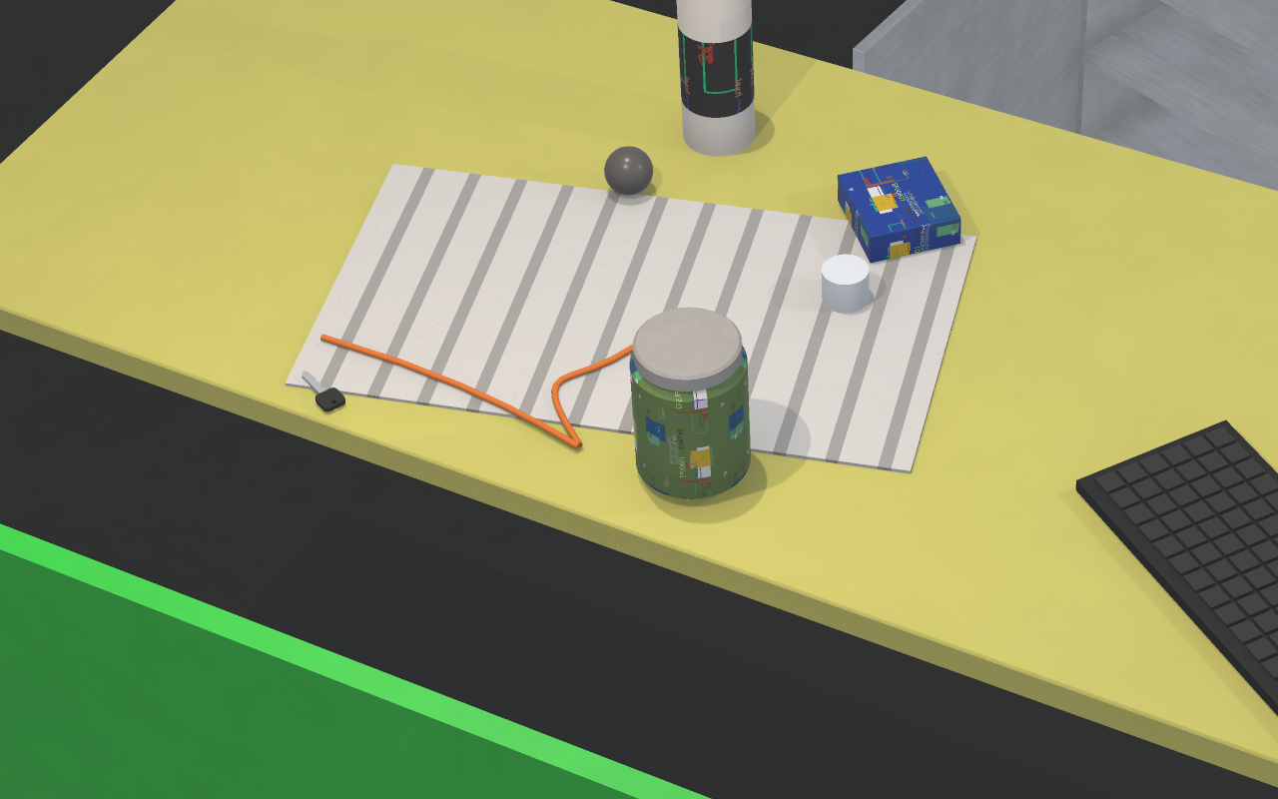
Could you estimate how far the jar at (690,403) is from the camera? Report lengths in centimeters. Number only.
236
How far is the spot at (1236,543) from me, looking through this camera? Report lengths in centimeters. Number only.
235
How far away does the ball at (628,170) sit from the point where this was shot? Report lengths in centimeters. Number only.
267
Say the depth of the spot at (943,245). Report lengths in centimeters. Number only.
263
Find the distance between the spot at (694,124) and the camera. Report lengths in centimeters. Number only.
272
Who's farther from the camera here, the spot at (485,630) or the spot at (1177,335)?
spot at (485,630)
What distance is there between the ball at (628,170) and the cylinder at (845,284)? Report lengths in centimeters. Number only.
22
Distance from camera to the cylinder at (845,284): does it exceed 500 cm?
No
